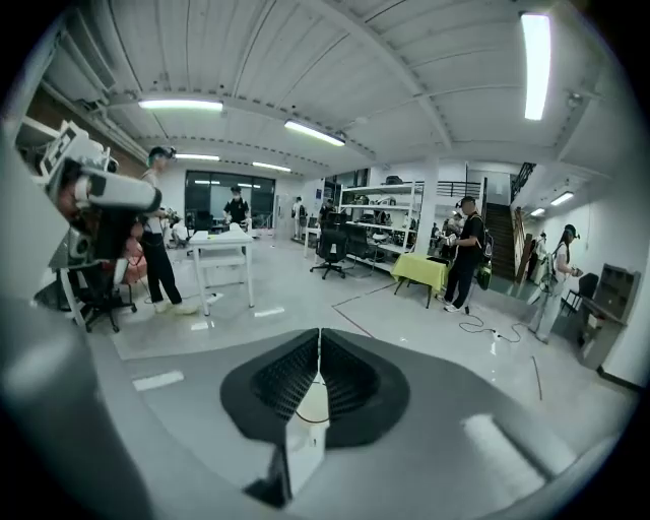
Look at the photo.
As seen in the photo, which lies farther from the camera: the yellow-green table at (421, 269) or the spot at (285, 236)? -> the spot at (285, 236)
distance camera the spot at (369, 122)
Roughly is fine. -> 2.3 m
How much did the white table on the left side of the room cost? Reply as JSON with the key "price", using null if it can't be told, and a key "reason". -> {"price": null, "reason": "The photo doesn't show what the table cost."}
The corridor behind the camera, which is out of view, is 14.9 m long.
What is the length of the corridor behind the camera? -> 14.9 m
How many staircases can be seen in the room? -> Just one
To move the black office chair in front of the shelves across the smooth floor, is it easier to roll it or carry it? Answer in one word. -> Roll
